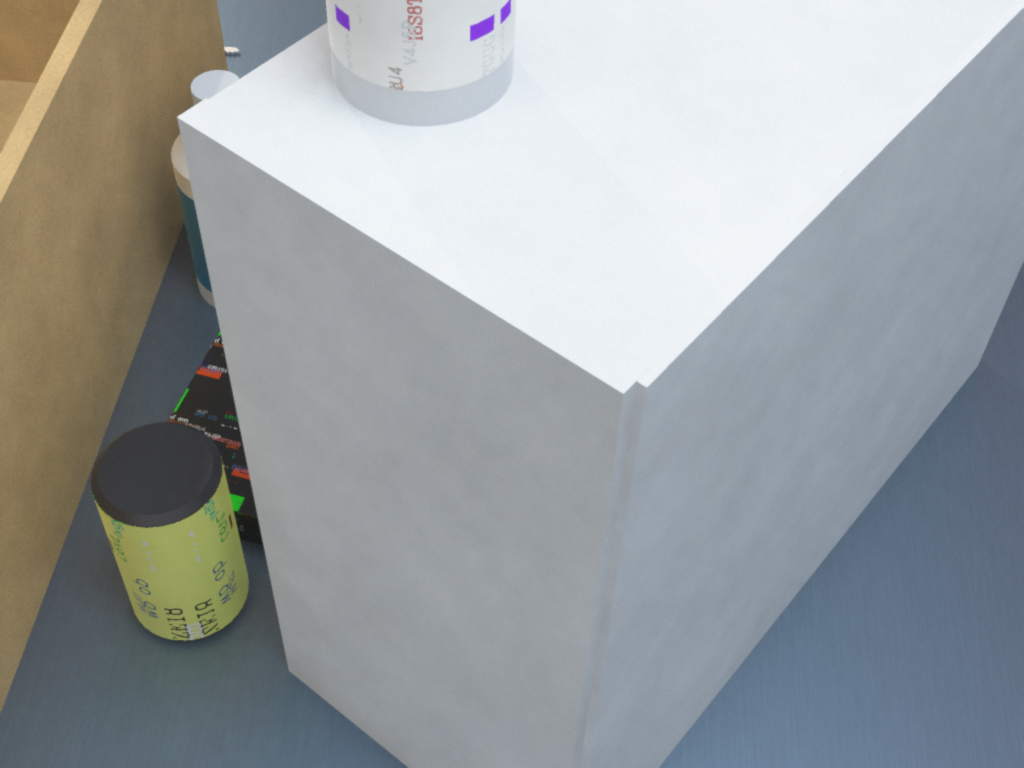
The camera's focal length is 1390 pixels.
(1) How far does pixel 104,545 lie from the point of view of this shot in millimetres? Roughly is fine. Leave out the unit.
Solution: 818
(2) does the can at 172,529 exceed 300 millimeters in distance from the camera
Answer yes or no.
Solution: yes
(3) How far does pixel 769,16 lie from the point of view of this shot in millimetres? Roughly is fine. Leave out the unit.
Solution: 516
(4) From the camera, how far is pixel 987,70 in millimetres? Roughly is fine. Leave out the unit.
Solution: 530
